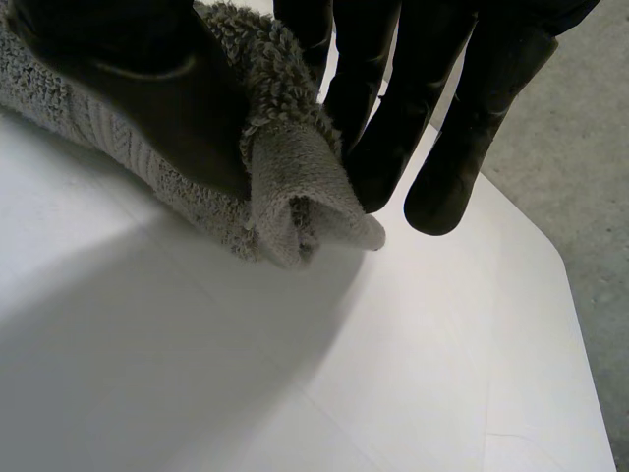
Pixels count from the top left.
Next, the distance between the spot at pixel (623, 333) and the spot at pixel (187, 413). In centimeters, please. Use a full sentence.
The spot at pixel (623, 333) and the spot at pixel (187, 413) sit about 72.8 centimetres from each other.

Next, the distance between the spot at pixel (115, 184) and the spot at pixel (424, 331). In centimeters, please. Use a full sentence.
The spot at pixel (115, 184) and the spot at pixel (424, 331) sit about 18.4 centimetres from each other.

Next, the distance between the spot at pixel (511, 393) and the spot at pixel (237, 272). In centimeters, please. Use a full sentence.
The spot at pixel (511, 393) and the spot at pixel (237, 272) sit about 20.0 centimetres from each other.

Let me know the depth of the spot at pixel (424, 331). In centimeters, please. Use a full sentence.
The camera sees the spot at pixel (424, 331) at a depth of 23.2 centimetres.

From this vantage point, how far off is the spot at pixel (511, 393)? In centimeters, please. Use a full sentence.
The spot at pixel (511, 393) is at a depth of 25.0 centimetres.

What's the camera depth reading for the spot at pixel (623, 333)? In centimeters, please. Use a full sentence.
Relative to the camera, the spot at pixel (623, 333) sits at a depth of 60.8 centimetres.

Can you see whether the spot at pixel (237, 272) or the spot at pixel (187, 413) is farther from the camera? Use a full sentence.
Of the two, the spot at pixel (237, 272) and the spot at pixel (187, 413), the farther is the spot at pixel (237, 272).

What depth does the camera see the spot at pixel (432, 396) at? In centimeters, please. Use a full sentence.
The estimated depth of the spot at pixel (432, 396) from the camera is 20.2 centimetres.

